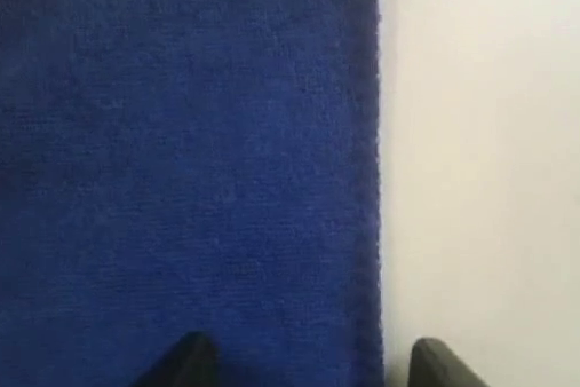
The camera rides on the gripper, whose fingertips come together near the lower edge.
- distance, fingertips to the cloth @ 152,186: 54 mm.
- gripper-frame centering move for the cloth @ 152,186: Left by 34 mm and up by 38 mm.
